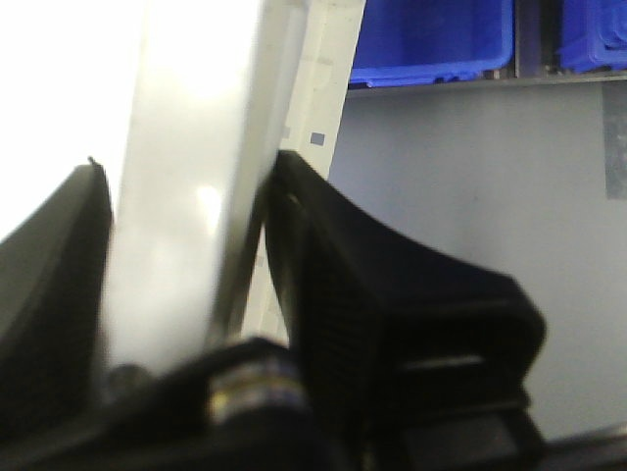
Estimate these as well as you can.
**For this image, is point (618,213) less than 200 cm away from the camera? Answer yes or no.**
Yes

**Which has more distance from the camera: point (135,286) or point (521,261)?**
point (521,261)

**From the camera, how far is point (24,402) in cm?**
6.5

